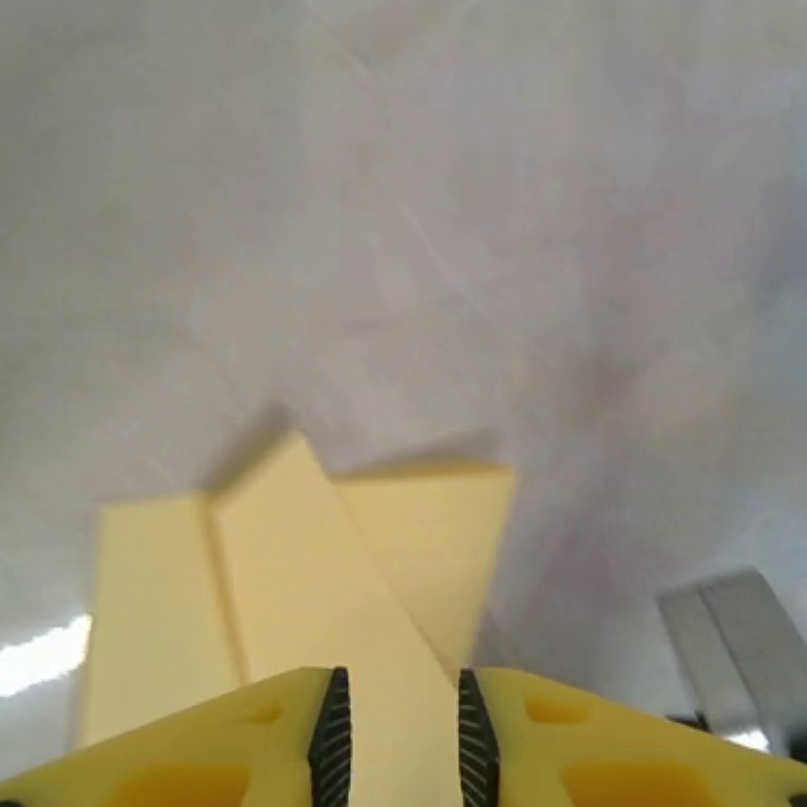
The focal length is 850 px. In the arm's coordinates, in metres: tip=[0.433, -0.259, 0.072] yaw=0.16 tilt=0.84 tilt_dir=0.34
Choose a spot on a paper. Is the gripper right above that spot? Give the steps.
Paper: pixel (297, 580)
Where the gripper would land: (141, 552)
Offset right in the picture: about 0.030 m
Offset up in the picture: about -0.018 m
Picture right, in the arm's axes = (cos(yaw), sin(yaw)) = (cos(0.16), sin(0.16)) = (0.987, 0.159)
Picture up, in the arm's axes = (-sin(yaw), cos(yaw)) = (-0.159, 0.987)
Move = offset right * picture right + offset up * picture up = 0.030 * (0.987, 0.159) + (-0.018) * (-0.159, 0.987) = (0.032, -0.013) m
Target = tip + move = (0.433, -0.259) + (0.032, -0.013) = (0.465, -0.272) m
Distance to move = sqrt(0.032^2 + (-0.013)^2) = 0.035 m
Lined up (within 0.02 m)? 0.035 >= 0.02, so no
